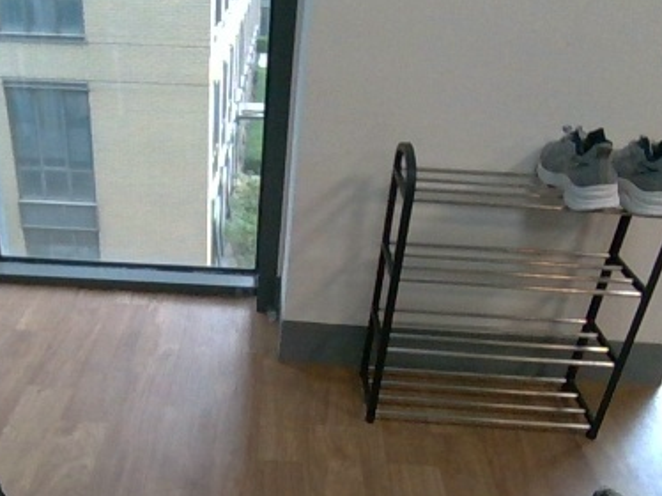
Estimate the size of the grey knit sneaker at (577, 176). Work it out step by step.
True span ≈ 13.3 cm
Endpoints: (577, 128), (577, 209)
Span in the image = 209 - 128 = 81 px
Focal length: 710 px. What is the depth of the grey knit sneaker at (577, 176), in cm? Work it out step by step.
Distance from the camera = focal length * true span / span in the image = 710 * 13.3 / 81 = 116.6 cm
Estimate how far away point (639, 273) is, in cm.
131.9
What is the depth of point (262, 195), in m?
1.598
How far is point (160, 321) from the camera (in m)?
1.583
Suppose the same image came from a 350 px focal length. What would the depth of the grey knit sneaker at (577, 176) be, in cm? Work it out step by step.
Distance from the camera = focal length * true span / span in the image = 350 * 13.3 / 81 = 57.5 cm
